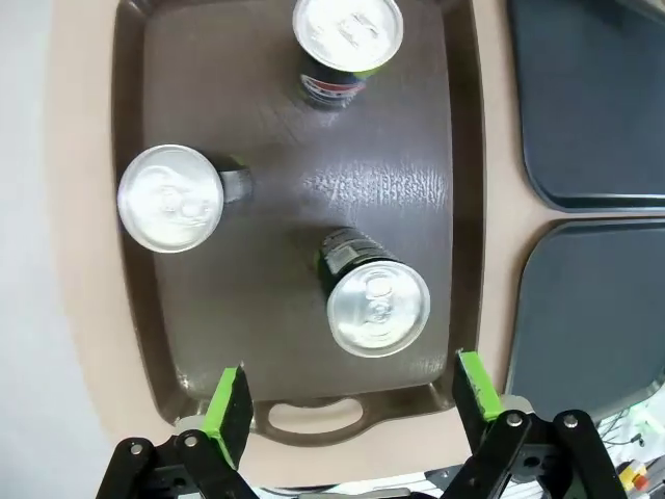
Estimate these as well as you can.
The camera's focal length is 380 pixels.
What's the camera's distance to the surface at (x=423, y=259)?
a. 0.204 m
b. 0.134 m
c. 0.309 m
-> c
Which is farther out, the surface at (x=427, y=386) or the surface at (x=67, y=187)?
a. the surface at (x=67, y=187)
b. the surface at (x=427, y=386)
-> b
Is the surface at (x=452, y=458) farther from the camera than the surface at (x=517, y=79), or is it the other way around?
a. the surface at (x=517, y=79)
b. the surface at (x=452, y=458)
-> b
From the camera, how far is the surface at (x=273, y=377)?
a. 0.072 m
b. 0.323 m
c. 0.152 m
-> b
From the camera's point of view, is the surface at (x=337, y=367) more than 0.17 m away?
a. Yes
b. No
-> a
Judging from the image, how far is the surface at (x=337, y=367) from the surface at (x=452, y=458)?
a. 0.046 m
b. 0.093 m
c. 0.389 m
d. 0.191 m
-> d
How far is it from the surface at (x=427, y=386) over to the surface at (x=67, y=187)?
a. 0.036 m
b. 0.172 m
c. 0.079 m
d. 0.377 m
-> d
